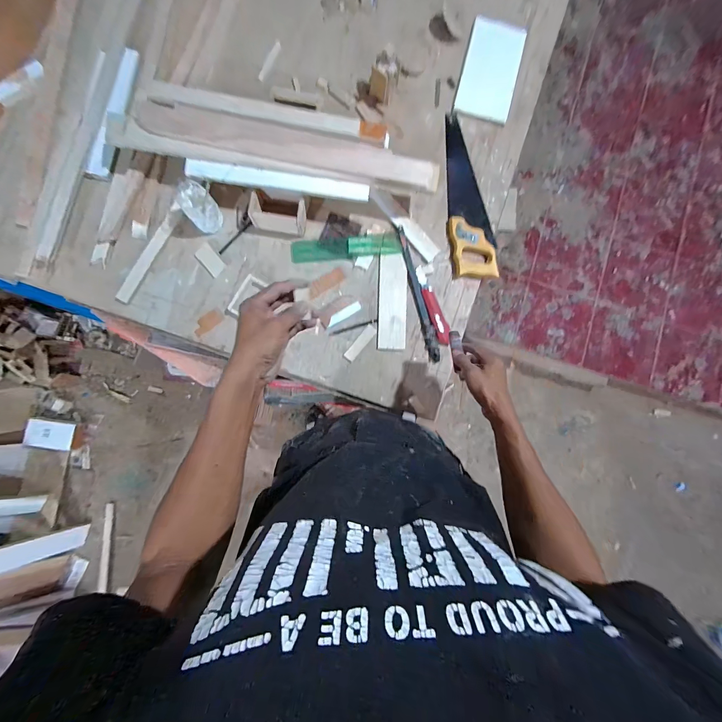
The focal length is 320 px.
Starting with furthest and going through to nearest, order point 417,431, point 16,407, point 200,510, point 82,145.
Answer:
point 16,407 > point 82,145 > point 417,431 > point 200,510

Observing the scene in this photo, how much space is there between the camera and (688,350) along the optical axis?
138.7 centimetres

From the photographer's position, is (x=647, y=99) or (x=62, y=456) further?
(x=647, y=99)

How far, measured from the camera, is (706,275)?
1456 mm

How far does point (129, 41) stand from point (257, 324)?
2.858 ft

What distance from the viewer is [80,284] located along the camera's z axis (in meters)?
0.70

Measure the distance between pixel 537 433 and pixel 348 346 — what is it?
116.1 centimetres

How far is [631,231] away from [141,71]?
1882 mm

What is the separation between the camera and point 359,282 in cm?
72.0

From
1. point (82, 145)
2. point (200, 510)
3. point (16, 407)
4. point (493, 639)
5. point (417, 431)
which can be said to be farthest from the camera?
point (16, 407)

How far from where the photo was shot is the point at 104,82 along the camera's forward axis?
698mm

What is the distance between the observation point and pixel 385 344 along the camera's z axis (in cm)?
71.0

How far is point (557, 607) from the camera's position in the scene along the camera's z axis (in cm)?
19.3

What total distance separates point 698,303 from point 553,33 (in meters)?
1.33

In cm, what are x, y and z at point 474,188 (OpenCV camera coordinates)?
(27.6, -41.9, 76.6)

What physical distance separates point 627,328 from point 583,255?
37.4cm

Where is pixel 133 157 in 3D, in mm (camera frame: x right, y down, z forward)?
(-500, -446, 694)

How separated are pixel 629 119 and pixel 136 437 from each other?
2703 mm

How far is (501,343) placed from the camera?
1323mm

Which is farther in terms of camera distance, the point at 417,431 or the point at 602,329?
the point at 602,329

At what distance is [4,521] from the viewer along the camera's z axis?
4.160 ft

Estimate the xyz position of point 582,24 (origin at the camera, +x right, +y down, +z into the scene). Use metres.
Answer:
(1.159, -1.759, 1.654)
